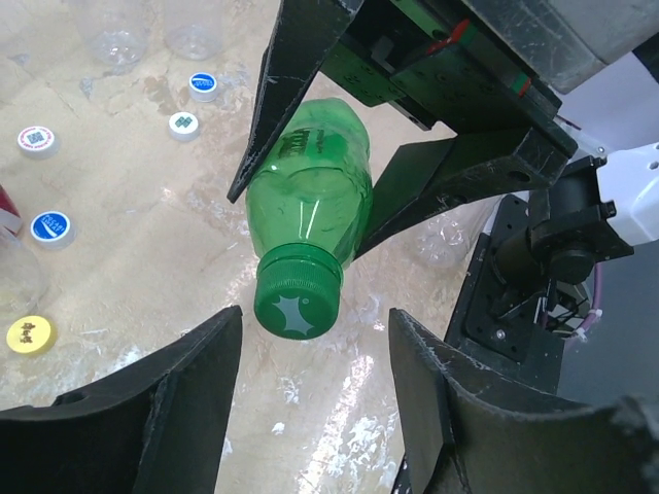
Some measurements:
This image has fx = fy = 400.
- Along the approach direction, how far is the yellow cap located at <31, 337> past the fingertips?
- 7.2 cm from the fingertips.
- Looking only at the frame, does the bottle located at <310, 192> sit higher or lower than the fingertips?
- The bottle located at <310, 192> is higher in the frame.
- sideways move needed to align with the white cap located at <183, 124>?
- It comes to 14.9 cm left.
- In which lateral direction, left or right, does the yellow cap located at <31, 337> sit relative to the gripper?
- My answer: left.
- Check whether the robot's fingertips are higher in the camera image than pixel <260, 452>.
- Yes.
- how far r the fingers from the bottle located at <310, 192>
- About 5.0 cm straight-line.
